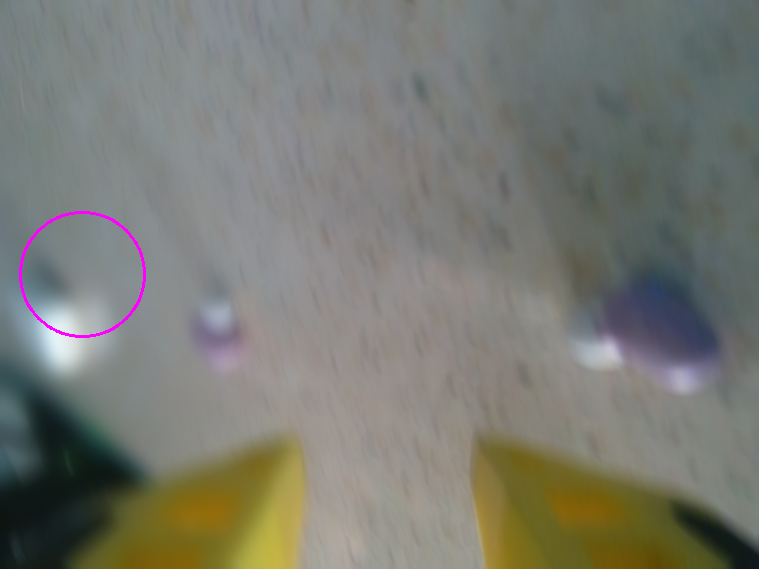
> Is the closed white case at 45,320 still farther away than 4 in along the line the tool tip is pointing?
Yes
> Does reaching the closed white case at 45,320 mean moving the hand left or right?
Left
